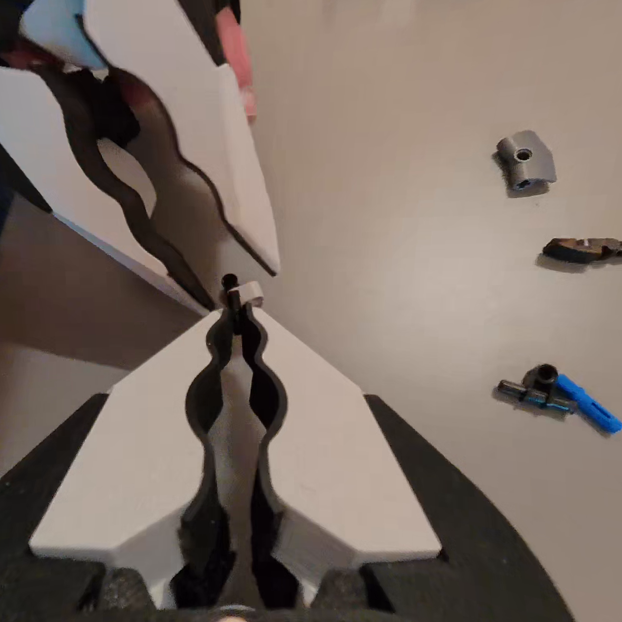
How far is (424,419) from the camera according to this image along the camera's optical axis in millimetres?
167

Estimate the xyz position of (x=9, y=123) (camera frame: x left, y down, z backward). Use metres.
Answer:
(0.095, -0.058, -0.125)

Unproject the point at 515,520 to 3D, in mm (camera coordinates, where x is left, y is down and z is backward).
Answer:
(-68, 73, -152)

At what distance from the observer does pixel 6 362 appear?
0.183 meters

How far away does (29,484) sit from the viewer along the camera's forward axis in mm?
63

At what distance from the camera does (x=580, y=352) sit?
17.6cm

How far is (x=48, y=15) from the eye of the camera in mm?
124

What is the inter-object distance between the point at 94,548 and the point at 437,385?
0.141 metres

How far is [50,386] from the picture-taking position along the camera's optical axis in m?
0.177

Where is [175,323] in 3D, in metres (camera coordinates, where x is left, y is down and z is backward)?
(0.063, 0.007, -0.187)

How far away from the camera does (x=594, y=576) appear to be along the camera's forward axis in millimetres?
145

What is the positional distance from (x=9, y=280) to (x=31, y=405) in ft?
0.237

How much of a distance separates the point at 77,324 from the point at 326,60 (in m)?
0.190

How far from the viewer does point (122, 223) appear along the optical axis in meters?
0.136

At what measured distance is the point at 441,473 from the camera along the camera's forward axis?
0.079 m
